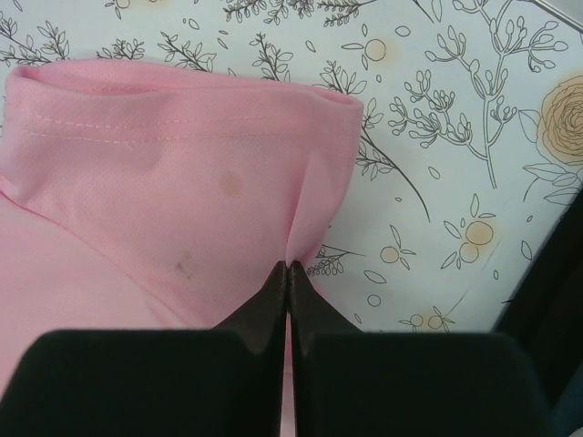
- pixel (300,289) z distance from camera (cm): 10.9
- estimated depth of pixel (401,183) (cm): 16.0
- distance between pixel (300,289) and pixel (495,147) (cm): 11.4
